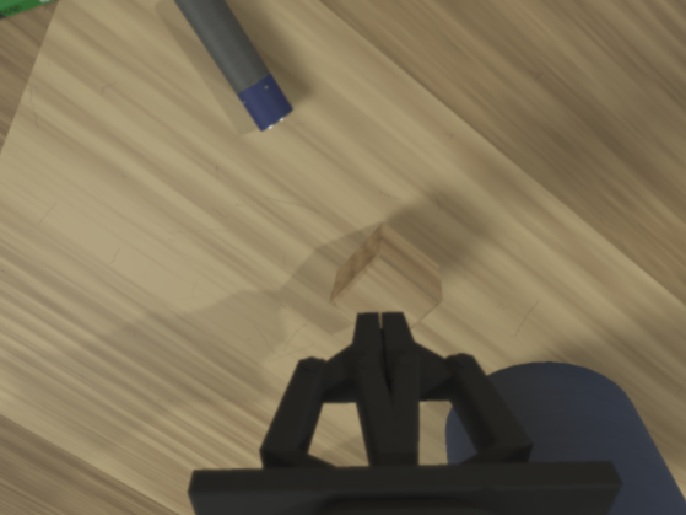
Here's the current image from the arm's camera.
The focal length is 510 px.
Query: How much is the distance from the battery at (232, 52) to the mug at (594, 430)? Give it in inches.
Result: About 7.3 in apart.
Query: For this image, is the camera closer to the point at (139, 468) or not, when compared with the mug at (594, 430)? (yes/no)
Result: No
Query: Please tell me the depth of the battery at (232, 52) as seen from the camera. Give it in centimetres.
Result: 16.6 cm.
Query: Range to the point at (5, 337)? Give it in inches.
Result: The point at (5, 337) sits about 10.1 in away.
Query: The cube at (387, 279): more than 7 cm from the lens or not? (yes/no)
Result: Yes
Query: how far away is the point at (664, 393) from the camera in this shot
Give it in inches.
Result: About 8.9 in.
